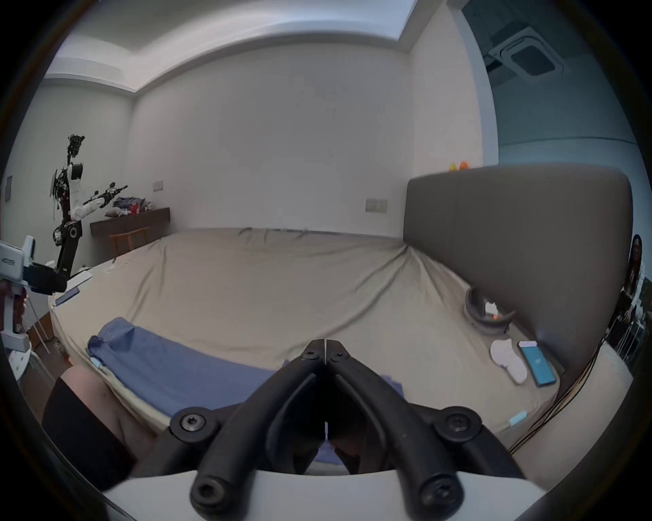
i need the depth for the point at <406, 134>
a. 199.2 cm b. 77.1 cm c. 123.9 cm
c.
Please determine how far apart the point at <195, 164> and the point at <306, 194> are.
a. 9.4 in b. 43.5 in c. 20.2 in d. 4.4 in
b.
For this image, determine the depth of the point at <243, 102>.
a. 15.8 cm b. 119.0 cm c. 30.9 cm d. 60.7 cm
b.
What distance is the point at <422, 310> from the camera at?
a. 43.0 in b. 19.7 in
b.
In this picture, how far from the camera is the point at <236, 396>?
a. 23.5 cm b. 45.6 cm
a.
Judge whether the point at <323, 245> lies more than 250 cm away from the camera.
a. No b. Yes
a.
